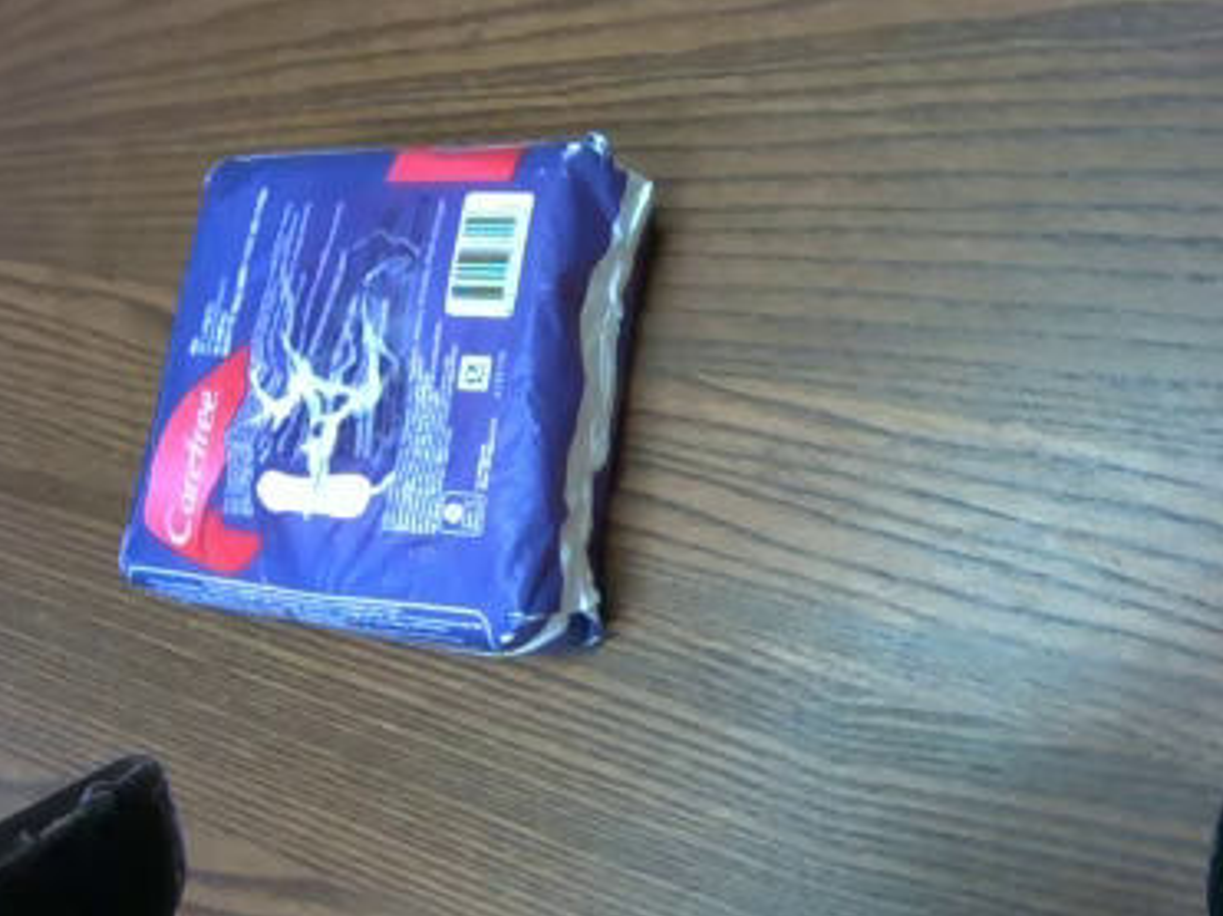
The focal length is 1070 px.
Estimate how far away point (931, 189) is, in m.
0.293
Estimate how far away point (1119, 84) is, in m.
0.283
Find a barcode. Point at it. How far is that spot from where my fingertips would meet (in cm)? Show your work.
Where the fingertips would meet: pixel (686, 818), depth ≈ 9.5 cm
Barcode: pixel (496, 212), depth ≈ 26.7 cm
Ahead = object depth - fingertip depth = 26.7 - 9.5 = 17.2 cm
Right of the fingertips ≈ -4.8 cm
Down from the fingertips ≈ -8.8 cm
Distance = √(ahead² + right² + down²) = √(17.2² + (-4.8)² + (-8.8)²) = 19.9 cm
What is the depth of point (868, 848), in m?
0.262
